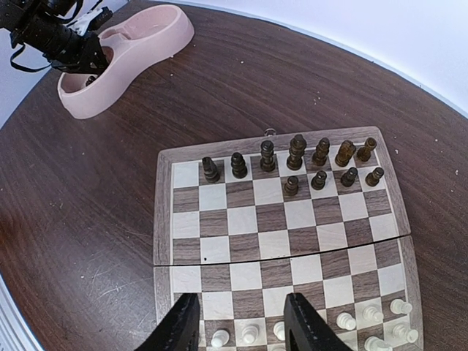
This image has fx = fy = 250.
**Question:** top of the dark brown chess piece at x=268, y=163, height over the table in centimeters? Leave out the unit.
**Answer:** 7.2

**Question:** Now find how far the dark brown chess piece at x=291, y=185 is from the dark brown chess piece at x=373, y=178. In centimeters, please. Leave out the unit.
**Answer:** 9.7

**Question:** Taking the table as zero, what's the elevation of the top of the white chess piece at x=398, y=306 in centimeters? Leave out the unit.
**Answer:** 4.5

